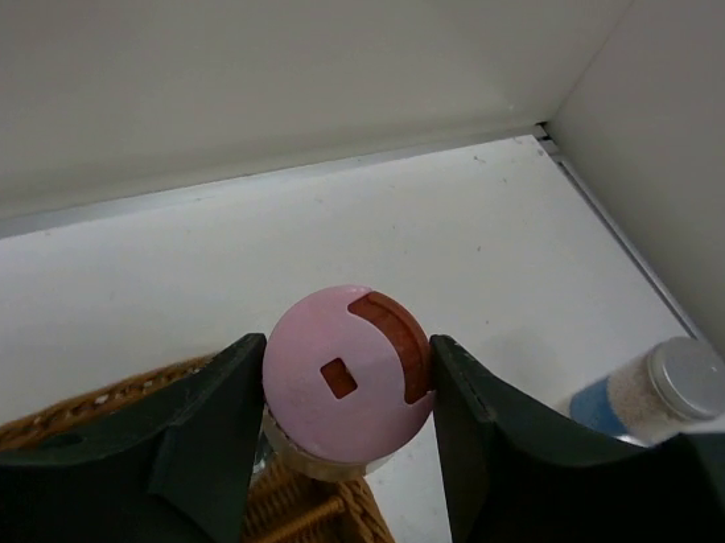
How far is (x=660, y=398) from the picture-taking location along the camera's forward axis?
0.341m

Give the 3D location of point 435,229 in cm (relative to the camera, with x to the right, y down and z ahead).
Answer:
(7.9, -4.5, 55.9)

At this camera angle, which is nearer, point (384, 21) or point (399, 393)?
point (399, 393)

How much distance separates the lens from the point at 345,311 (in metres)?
0.142

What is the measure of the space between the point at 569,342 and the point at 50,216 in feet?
1.669

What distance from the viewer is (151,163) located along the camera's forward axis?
0.488 meters

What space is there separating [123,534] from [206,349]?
373 mm

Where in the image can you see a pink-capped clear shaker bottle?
(345,386)

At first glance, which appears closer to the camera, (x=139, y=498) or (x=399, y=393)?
(x=139, y=498)

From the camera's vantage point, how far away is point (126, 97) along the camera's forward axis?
41.6cm

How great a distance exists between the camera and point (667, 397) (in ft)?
1.108

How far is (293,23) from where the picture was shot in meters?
0.422

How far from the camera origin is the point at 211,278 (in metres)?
0.461

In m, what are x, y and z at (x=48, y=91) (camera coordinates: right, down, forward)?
(-0.233, -0.133, 0.383)

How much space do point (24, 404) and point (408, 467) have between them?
29.3cm

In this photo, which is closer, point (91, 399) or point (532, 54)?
point (91, 399)

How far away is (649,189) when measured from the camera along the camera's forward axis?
63.1cm

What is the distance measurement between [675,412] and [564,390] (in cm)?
15.4
